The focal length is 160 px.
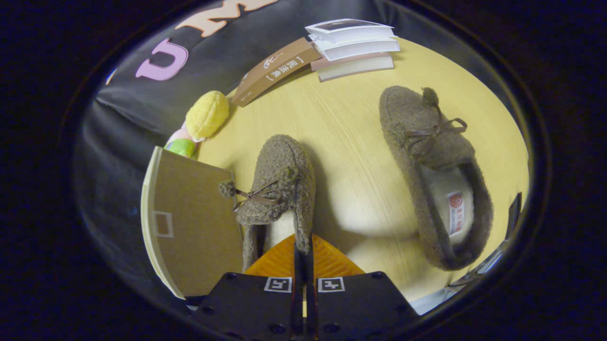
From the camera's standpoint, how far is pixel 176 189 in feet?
0.56

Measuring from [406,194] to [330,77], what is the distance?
0.963 ft

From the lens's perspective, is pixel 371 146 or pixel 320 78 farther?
pixel 320 78

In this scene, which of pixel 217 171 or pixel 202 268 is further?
pixel 217 171

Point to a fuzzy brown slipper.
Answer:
[280, 184]

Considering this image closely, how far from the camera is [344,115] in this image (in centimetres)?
22.9

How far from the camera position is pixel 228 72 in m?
0.53

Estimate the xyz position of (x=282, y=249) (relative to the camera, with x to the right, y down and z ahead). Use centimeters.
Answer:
(-2.1, 6.9, 11.4)

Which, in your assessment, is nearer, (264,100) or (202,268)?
(202,268)

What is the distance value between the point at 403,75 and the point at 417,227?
0.31 metres

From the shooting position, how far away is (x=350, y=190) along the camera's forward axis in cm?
19.3

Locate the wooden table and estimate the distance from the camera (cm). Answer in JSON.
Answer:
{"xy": [351, 156], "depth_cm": 20.5}

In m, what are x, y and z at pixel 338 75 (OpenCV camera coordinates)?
(0.065, -0.244, 0.256)

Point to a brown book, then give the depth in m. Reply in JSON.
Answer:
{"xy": [275, 71], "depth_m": 0.276}

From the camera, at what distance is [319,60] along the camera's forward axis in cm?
24.5

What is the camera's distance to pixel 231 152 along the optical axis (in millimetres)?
337

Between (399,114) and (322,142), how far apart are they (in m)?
0.13

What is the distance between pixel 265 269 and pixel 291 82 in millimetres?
417

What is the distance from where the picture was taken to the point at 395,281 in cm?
12.8

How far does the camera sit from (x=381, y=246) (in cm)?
15.5

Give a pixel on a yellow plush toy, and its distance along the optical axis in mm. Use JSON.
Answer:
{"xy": [206, 115], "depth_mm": 331}

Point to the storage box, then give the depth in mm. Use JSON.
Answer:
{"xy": [189, 222], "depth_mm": 170}
